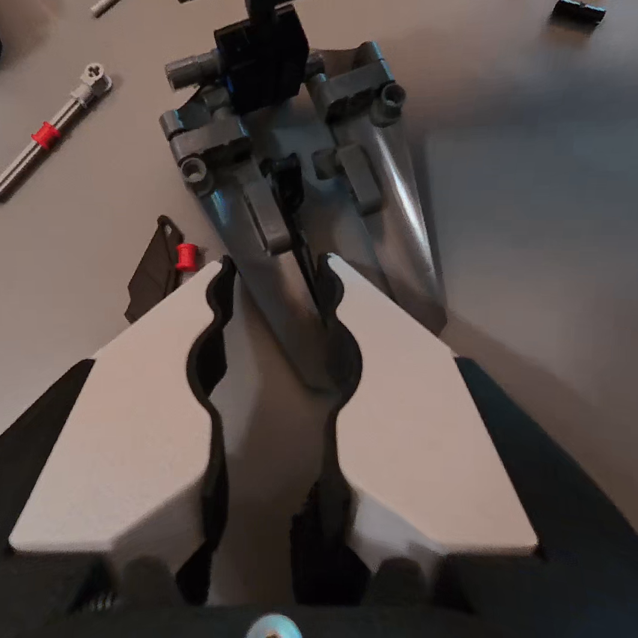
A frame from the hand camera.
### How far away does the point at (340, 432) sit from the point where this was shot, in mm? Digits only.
79

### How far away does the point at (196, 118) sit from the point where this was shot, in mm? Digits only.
148

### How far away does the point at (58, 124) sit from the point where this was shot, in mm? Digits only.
167

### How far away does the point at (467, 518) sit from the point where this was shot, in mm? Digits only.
68

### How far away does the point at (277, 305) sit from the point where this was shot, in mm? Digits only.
146

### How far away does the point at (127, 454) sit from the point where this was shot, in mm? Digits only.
72

